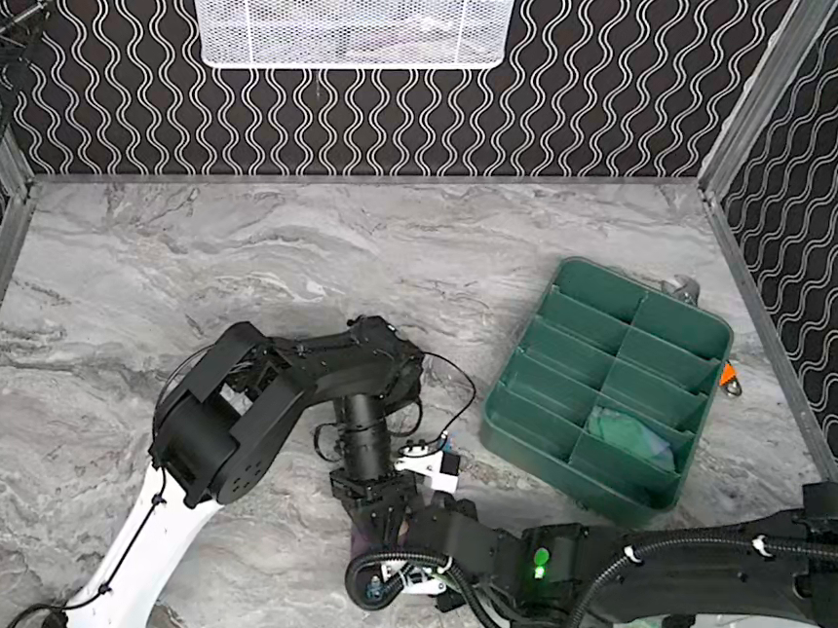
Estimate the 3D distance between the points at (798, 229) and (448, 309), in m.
0.508
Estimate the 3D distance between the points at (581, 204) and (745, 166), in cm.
27.5
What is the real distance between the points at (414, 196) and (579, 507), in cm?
54.8
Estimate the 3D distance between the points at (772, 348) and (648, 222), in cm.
25.7
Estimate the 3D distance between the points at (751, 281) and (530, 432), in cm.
50.6
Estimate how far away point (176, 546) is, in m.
0.628
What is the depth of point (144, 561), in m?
0.618
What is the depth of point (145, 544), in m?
0.617
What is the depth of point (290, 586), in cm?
83.4
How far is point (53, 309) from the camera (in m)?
1.074
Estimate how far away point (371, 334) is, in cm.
77.1
